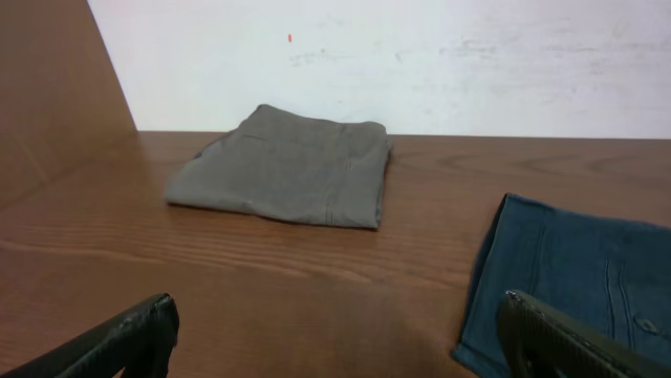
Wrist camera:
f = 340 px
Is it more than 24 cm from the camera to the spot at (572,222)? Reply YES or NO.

YES.

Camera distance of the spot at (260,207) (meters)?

It's 0.402 m away.

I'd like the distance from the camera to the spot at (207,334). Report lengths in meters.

Roughly 0.283 m.

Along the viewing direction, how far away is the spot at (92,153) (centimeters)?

I'd say 60.2 cm.

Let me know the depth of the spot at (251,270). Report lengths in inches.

Roughly 13.5 in from the viewpoint.

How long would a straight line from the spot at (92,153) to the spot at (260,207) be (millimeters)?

Somewhere around 410 mm.

